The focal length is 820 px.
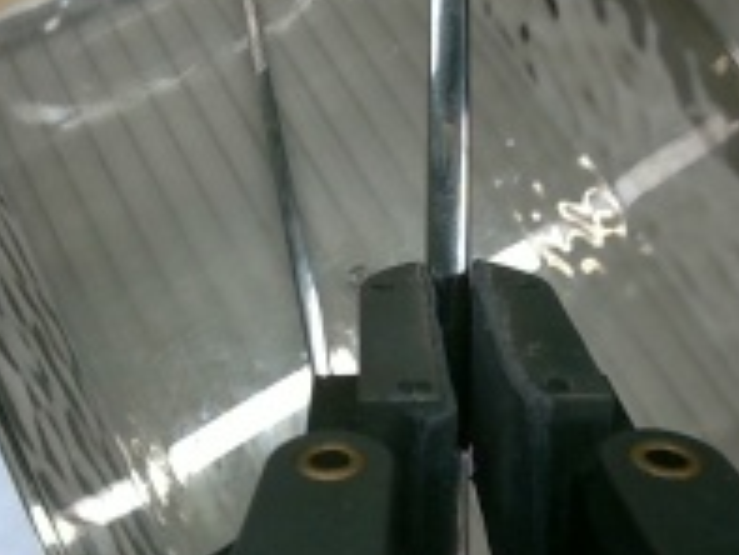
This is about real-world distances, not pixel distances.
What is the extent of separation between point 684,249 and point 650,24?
2.37 inches

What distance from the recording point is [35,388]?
162mm

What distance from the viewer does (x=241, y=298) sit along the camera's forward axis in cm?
21.8

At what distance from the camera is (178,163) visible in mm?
231

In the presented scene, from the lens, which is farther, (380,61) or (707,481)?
(380,61)

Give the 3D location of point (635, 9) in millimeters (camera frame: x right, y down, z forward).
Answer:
(59, -59, 178)

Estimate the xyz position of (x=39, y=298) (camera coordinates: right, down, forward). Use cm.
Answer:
(-8.4, 0.5, 20.8)

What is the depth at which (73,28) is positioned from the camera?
24.6 cm

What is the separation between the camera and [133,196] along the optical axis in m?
0.227

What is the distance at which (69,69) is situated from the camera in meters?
0.241

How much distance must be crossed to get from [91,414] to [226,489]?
3.7 centimetres

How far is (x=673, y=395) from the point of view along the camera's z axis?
209 mm

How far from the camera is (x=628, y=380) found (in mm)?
210

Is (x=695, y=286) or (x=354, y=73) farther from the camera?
(x=354, y=73)

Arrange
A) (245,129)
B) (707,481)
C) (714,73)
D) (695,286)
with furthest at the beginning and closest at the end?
(245,129)
(695,286)
(714,73)
(707,481)

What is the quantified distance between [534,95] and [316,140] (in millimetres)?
65

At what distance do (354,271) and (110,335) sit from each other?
6.6 cm

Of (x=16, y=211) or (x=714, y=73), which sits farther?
(x=16, y=211)

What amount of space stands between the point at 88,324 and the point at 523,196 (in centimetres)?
12.3

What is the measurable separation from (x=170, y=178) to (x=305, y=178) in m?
0.038

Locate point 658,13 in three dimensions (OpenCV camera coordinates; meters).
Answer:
(0.062, -0.057, 0.173)

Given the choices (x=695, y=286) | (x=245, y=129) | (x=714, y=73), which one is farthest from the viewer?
(x=245, y=129)

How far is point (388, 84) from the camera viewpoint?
0.787 feet
